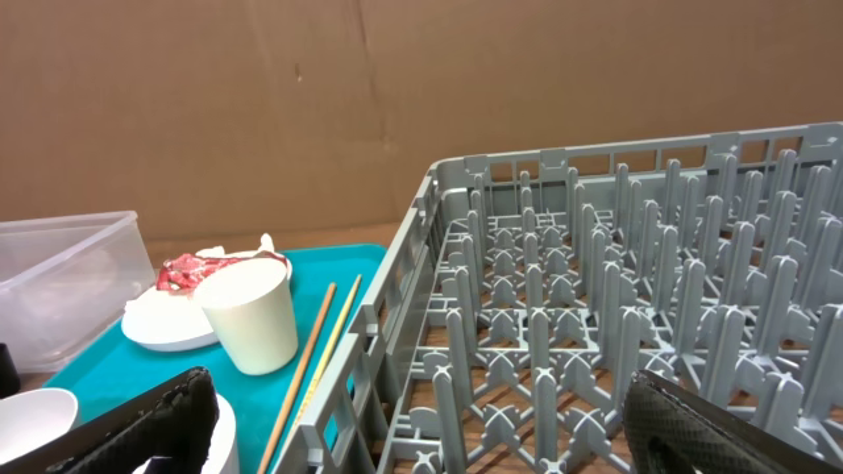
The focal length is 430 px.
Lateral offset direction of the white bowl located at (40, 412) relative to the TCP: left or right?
It's left for the white bowl located at (40, 412).
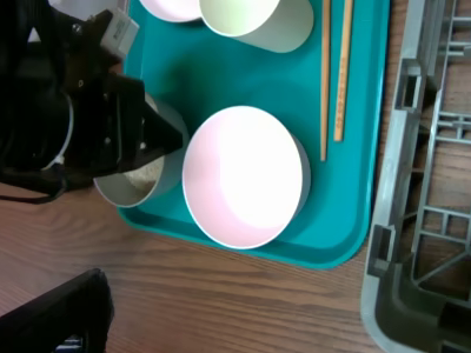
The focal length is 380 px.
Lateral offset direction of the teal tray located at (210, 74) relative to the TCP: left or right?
It's left for the teal tray located at (210, 74).
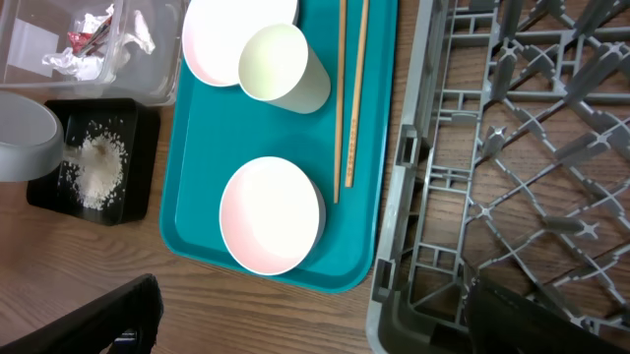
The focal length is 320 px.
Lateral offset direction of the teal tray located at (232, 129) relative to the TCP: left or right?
It's left for the teal tray located at (232, 129).
